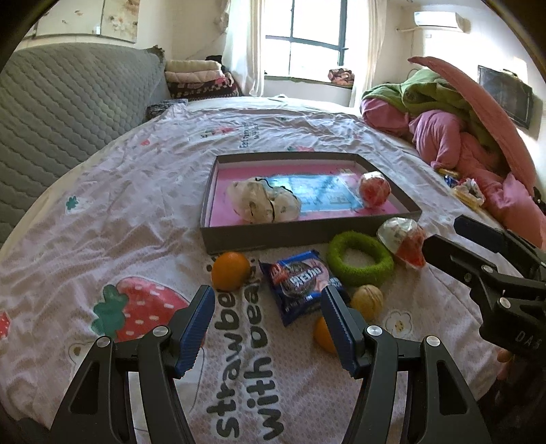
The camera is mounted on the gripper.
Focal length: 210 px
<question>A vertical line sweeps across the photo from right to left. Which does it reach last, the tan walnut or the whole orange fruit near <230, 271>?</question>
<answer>The whole orange fruit.</answer>
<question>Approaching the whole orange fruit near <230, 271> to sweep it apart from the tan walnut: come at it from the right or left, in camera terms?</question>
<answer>Right.</answer>
